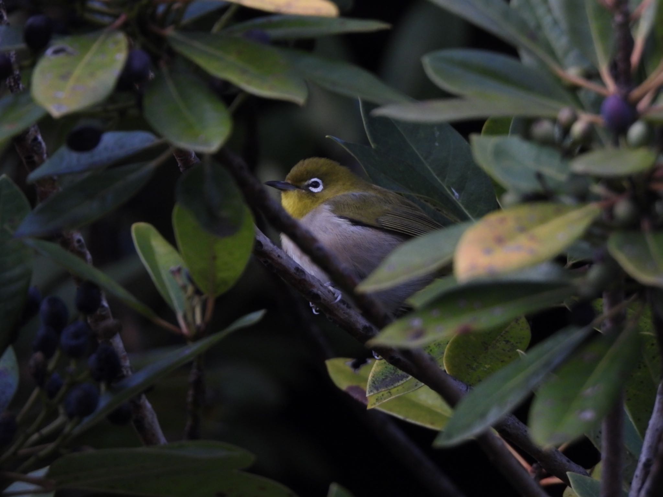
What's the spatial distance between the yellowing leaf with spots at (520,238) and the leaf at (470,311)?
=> 1.1 in
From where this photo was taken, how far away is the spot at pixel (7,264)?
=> 16.8 in
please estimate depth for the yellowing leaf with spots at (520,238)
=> 12.5 in
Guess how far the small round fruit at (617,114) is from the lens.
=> 13.0 in
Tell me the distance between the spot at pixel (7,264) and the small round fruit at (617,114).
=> 8.7 in
